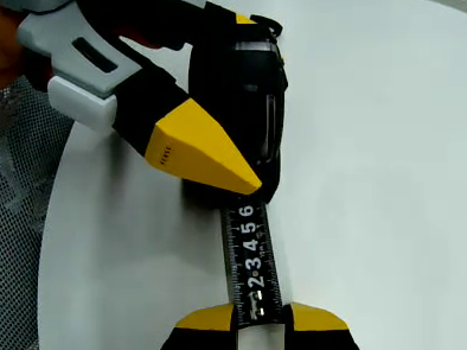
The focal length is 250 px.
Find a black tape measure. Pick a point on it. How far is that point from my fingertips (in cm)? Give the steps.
Where the fingertips would meet: at (270, 294), depth ≈ 12.5 cm
Black tape measure: at (250, 260), depth ≈ 11.5 cm
Forward = object depth − fingertip depth = 11.5 − 12.5 = -1.0 cm
Right of the fingertips ≈ -1.0 cm
Down from the fingertips ≈ -2.4 cm
Straight-line distance = √(forward² + right² + down²) = √((-1.0)² + (-1.0)² + (-2.4)²) = 2.8 cm
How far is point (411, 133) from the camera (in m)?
0.172
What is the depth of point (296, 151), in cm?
17.1
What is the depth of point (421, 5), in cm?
34.5
